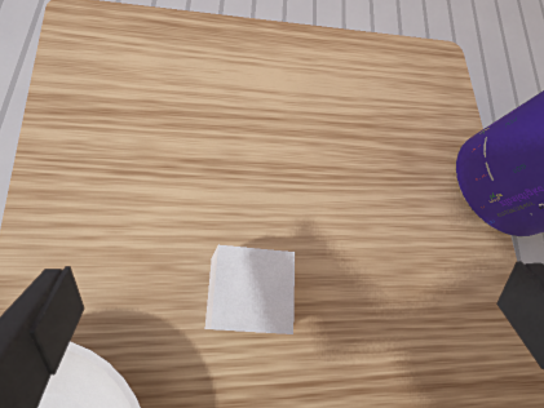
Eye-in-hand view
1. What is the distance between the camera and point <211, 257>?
~212 millimeters
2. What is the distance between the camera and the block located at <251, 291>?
~176 millimeters
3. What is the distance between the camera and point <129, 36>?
~241 millimeters
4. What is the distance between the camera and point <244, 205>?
~225 millimeters
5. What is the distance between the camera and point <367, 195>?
~246 millimeters
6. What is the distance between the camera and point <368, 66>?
~278 millimeters
